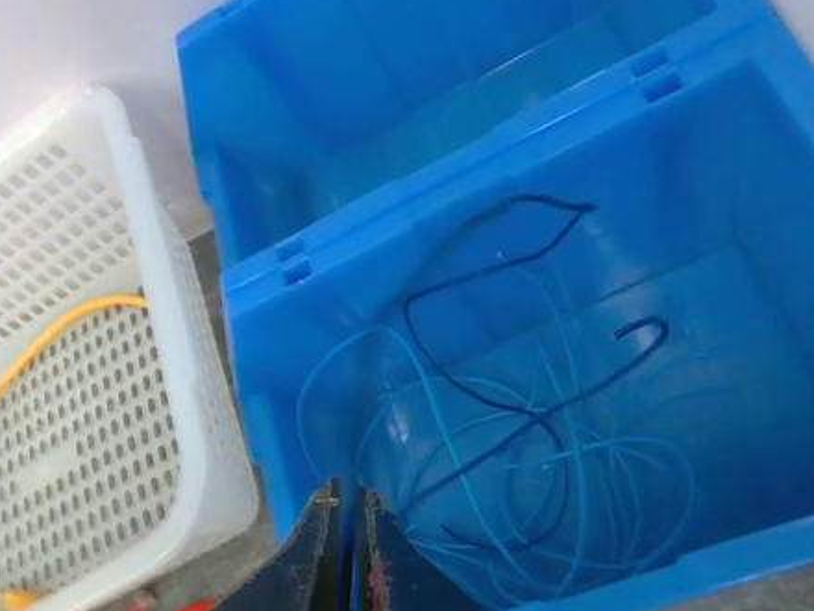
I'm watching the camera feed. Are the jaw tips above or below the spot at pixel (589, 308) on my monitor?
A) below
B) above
A
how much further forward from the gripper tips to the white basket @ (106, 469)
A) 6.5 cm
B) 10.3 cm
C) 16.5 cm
C
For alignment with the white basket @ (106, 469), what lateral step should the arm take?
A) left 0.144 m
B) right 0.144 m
A
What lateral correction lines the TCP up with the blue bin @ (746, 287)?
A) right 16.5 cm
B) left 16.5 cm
A
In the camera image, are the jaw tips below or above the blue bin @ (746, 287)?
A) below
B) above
A
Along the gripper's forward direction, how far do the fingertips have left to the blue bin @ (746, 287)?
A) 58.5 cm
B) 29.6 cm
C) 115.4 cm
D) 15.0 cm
D
